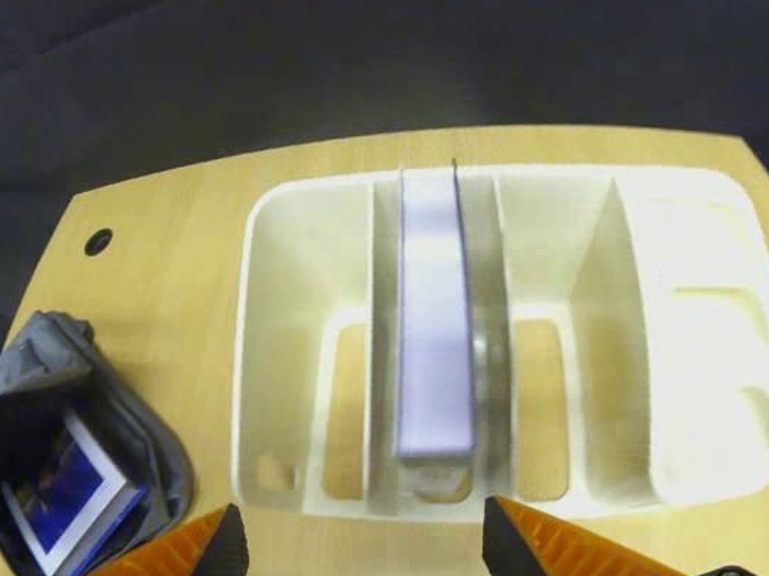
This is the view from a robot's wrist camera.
(1) How wide is the upright book @ (433, 333), so I know how far to open the claw? Tell me briefly.
Solution: The true width of the upright book @ (433, 333) is 28mm.
(2) Estimate how far from the lens the bookshelf is. Tell me briefly.
Solution: The camera sees the bookshelf at a depth of 206mm.
(3) Could you estimate how far the blue book @ (69, 497) is from the camera? Tell me briefly.
Solution: In this image, the depth of the blue book @ (69, 497) is roughly 361mm.
